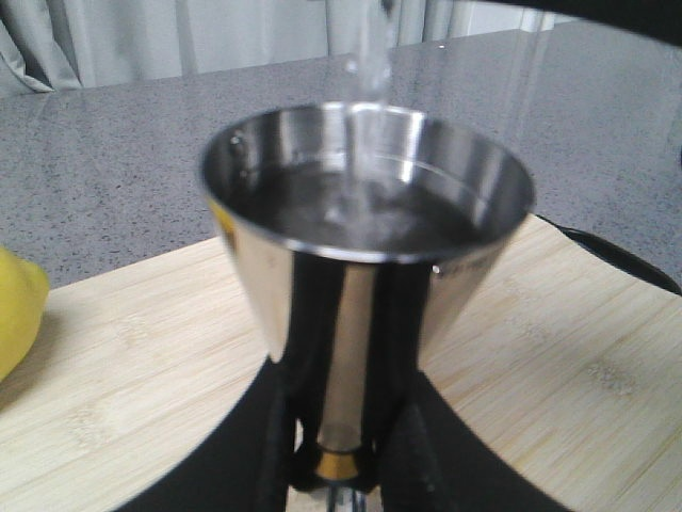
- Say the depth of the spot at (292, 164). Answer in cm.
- 9.5 centimetres.
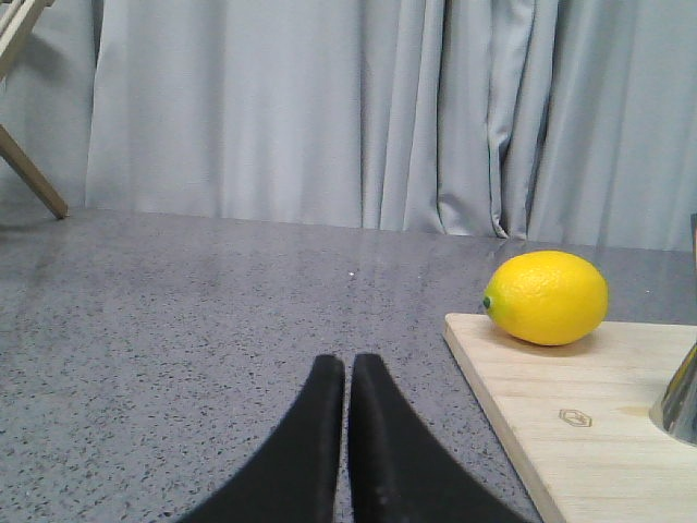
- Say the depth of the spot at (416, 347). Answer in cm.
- 40.3 centimetres.
